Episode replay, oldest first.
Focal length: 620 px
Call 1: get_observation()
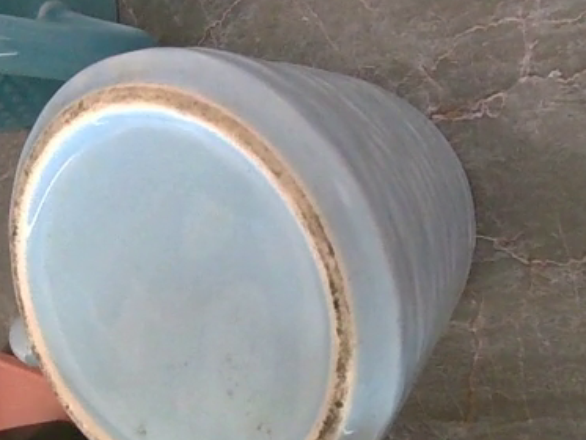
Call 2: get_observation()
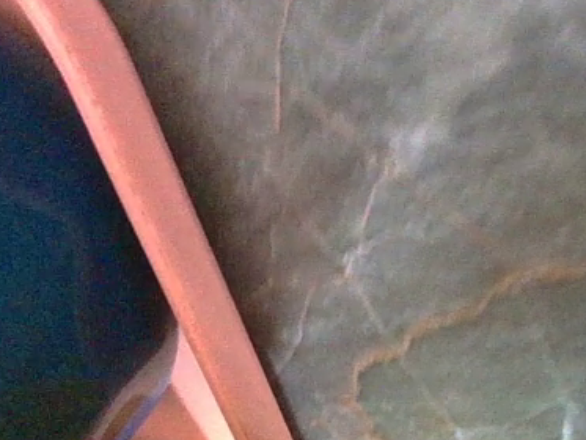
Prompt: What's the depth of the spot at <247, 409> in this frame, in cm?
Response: approximately 8.3 cm

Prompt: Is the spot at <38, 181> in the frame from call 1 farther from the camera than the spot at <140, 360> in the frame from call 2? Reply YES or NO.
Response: YES

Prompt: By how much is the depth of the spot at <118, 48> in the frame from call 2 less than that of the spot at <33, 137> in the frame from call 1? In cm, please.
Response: 6.1 cm

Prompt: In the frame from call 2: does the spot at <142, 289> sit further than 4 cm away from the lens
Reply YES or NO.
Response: YES

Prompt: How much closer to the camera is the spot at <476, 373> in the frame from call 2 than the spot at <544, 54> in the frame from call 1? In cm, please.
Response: 8.4 cm

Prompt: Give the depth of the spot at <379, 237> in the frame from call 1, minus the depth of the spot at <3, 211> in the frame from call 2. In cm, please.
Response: 3.5 cm

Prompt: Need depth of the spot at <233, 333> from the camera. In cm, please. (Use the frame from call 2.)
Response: approximately 8.2 cm

